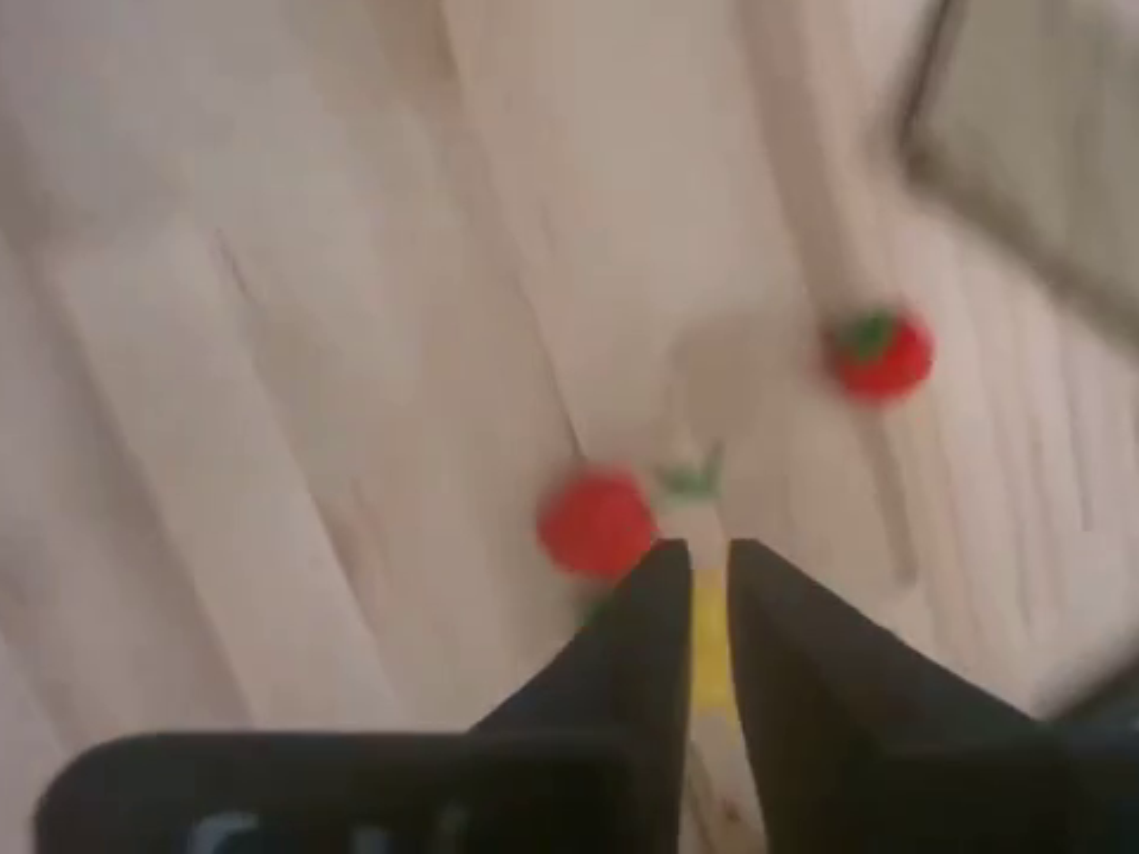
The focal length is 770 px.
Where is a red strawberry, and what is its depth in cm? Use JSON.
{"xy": [879, 345], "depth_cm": 30.7}
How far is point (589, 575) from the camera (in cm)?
28.2
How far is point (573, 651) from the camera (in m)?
0.071
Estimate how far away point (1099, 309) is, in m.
0.391
